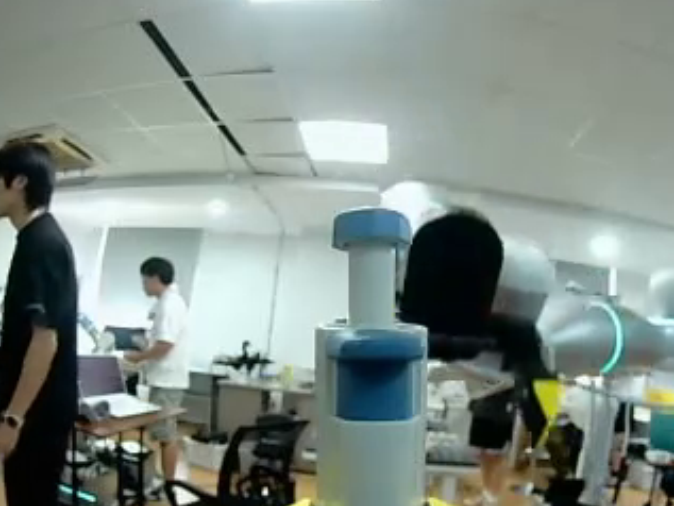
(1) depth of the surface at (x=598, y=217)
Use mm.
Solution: 3694 mm
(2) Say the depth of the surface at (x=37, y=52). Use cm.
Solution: 202.4 cm
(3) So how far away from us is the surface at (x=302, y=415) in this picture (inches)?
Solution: 154.4 in
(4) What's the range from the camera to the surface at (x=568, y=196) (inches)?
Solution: 141.8 in
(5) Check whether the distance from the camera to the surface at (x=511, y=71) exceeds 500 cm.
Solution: No
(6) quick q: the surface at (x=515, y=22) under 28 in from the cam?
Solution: No
